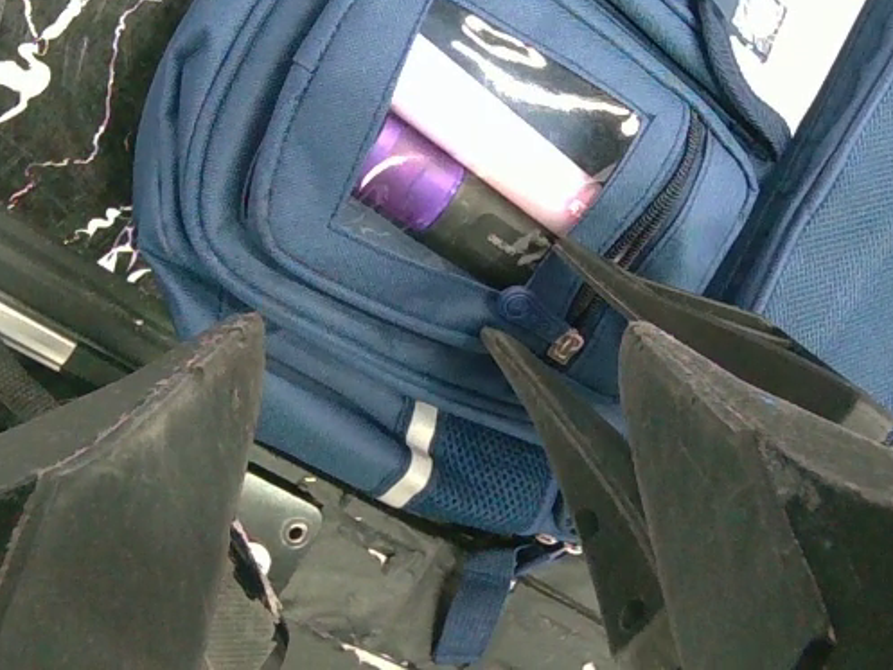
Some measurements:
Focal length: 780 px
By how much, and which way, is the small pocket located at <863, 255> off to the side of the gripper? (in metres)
right by 0.160
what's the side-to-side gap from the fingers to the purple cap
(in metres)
left by 0.009
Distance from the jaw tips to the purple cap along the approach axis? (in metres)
0.094
